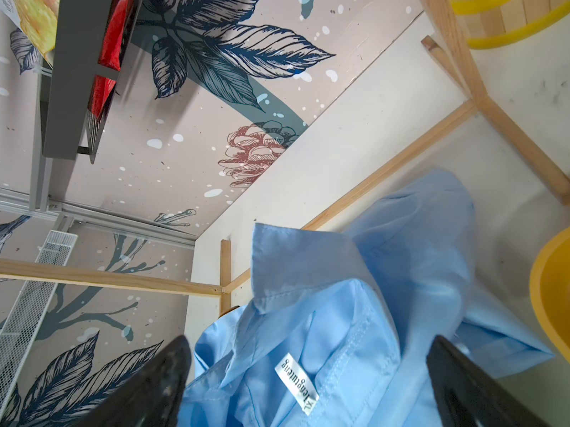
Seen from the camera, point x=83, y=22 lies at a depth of 0.27 m.
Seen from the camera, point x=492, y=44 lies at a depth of 0.26 m.
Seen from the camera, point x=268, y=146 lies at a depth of 0.64 m.
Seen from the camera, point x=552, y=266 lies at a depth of 0.15 m.
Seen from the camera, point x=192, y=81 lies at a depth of 0.51 m.
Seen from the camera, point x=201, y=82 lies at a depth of 0.51 m.
